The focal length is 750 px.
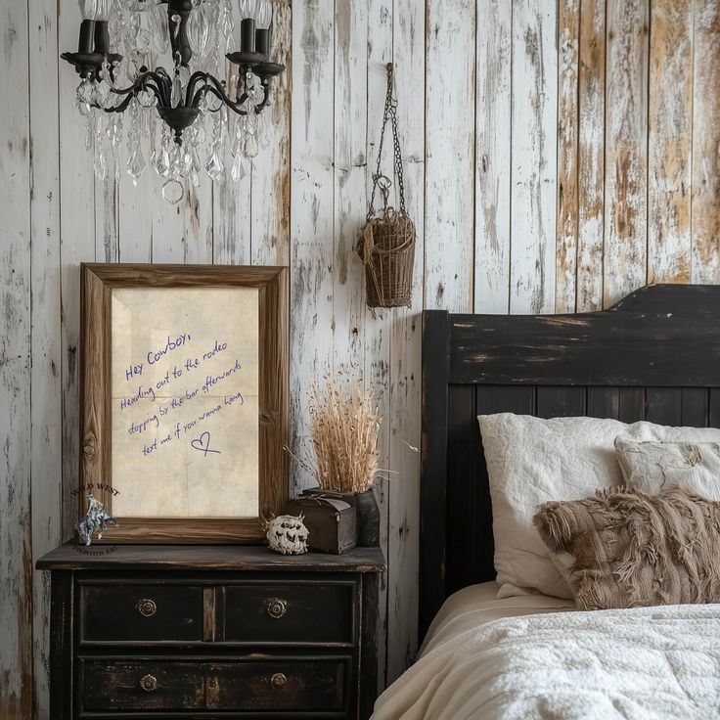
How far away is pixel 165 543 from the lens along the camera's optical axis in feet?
7.80

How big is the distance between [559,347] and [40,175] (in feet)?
5.89

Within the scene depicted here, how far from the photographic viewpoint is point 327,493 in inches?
90.1

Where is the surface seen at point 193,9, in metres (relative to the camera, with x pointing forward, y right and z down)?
(1.67, -0.37, -0.78)

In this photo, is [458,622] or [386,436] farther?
[386,436]

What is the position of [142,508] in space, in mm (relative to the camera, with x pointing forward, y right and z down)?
(2418, -698, 475)

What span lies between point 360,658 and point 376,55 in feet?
6.22

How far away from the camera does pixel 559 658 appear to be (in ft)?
4.68

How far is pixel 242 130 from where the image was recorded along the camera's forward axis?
67.0 inches

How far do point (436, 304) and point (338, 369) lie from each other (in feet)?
1.29

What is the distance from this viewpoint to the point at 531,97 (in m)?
2.53

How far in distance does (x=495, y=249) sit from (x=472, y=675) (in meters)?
1.47

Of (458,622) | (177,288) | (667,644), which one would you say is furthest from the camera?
(177,288)

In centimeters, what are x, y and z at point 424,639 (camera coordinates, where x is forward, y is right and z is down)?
(242, 21, 90)

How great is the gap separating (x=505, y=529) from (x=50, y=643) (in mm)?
1320

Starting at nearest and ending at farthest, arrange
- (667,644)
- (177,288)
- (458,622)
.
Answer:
1. (667,644)
2. (458,622)
3. (177,288)

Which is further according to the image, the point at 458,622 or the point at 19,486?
the point at 19,486

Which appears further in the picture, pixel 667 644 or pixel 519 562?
pixel 519 562

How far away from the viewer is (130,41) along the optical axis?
64.6 inches

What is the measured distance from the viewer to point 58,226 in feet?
8.17

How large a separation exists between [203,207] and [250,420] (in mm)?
724

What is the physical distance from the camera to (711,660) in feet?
4.64

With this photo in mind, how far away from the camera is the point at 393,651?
98.3 inches
